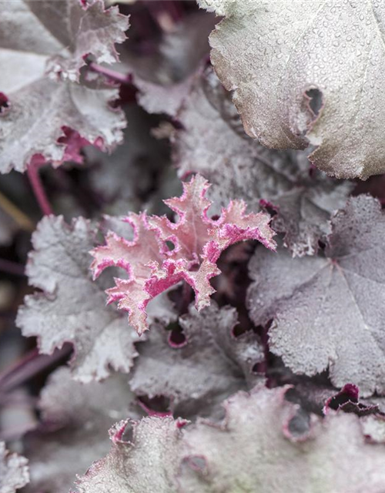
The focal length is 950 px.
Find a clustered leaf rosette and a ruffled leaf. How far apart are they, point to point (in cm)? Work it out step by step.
Clustered leaf rosette: pixel (181, 253), depth ≈ 23.2 cm
Ruffled leaf: pixel (253, 168), depth ≈ 25.7 cm
Offset in the image plane ≈ 3.0 cm
Depth offset = 25.7 - 23.2 = 2.5 cm
Total distance = sqrt(offset in the image plane^2 + depth offset^2) = sqrt(3.0^2 + 2.5^2) = 3.9 cm
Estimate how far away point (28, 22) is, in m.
0.259
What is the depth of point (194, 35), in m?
0.293
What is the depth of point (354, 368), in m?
0.233
